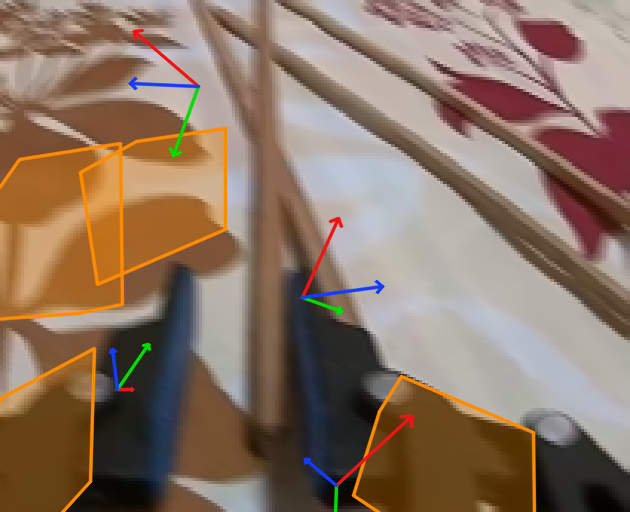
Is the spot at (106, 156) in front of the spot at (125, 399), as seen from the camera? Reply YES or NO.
NO
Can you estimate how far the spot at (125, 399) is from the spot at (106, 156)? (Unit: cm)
10.6 cm
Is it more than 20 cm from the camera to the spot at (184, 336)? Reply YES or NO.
NO
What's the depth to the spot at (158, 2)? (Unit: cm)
24.9 cm
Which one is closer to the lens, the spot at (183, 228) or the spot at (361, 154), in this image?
the spot at (183, 228)
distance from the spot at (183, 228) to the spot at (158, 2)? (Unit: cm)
16.5 cm
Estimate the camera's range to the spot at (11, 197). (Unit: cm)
13.9 cm
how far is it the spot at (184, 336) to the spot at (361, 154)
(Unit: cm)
11.0 cm
